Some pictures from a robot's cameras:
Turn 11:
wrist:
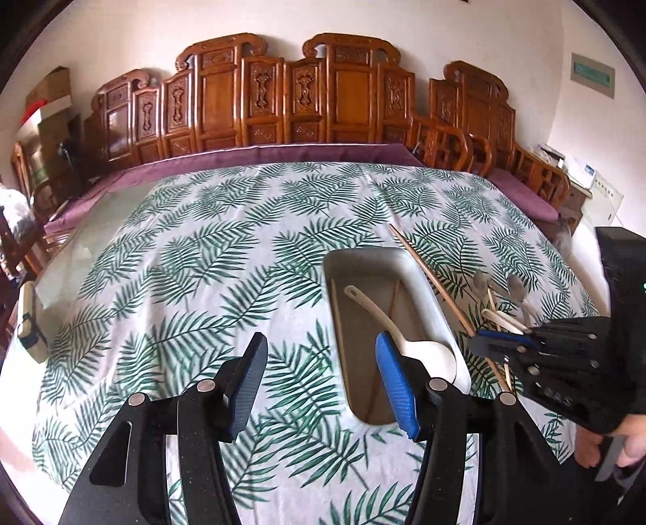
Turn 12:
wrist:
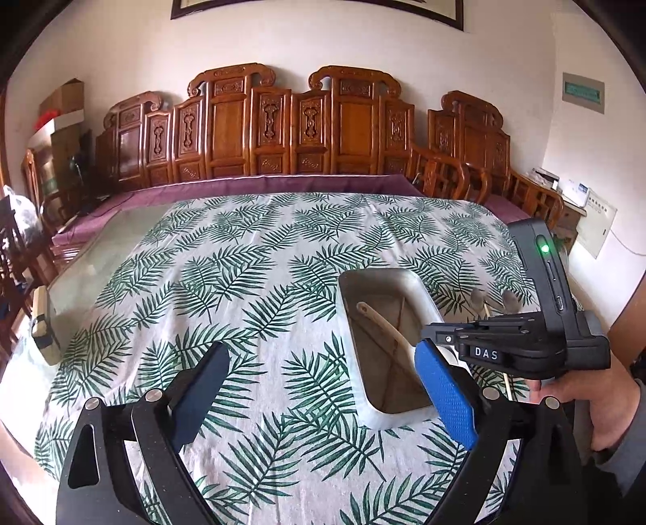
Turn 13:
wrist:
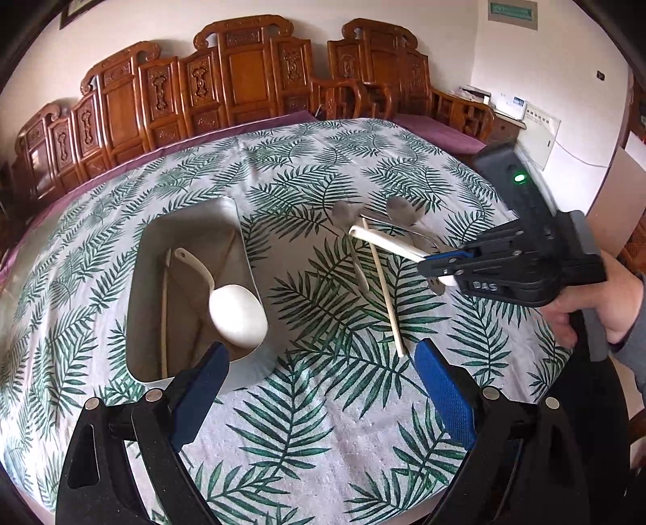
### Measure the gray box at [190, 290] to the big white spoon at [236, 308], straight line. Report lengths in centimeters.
9.8 centimeters.

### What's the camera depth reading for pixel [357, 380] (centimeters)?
19.1 centimeters.

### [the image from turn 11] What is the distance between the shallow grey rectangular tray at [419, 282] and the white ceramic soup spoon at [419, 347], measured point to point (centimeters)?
9.2 centimeters.

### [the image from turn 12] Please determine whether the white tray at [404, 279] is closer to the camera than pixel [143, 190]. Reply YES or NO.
YES.

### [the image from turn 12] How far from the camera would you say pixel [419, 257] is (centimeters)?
48.0 centimeters.

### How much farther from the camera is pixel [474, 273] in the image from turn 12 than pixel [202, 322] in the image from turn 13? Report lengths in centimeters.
22.5 centimeters.

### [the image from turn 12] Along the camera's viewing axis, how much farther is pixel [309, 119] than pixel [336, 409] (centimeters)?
91.1 centimeters.

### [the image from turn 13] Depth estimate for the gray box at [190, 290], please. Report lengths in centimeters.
24.6 centimeters.

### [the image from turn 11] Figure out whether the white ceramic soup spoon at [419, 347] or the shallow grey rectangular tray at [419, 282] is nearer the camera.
The white ceramic soup spoon.

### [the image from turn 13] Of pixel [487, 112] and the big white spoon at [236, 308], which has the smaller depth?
The big white spoon at [236, 308].

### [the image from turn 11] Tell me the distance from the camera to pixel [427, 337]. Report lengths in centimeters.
28.1 centimeters.

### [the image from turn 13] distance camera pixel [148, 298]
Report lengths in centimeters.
20.9 centimeters.

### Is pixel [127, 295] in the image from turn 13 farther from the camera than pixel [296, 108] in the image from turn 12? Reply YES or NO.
NO.

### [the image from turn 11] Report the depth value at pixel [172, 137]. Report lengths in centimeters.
104.4 centimeters.

